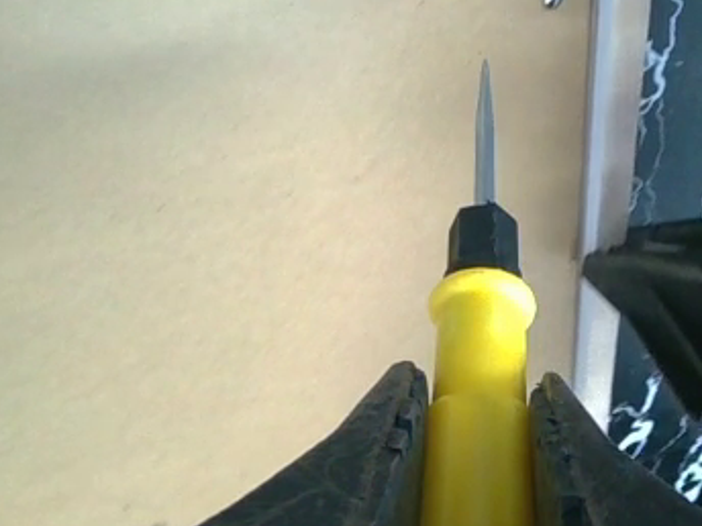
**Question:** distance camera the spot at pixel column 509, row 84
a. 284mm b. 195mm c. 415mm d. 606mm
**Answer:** a. 284mm

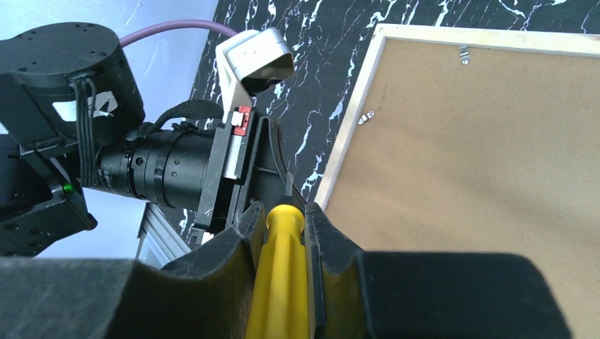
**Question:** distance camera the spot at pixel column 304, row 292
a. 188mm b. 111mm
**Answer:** b. 111mm

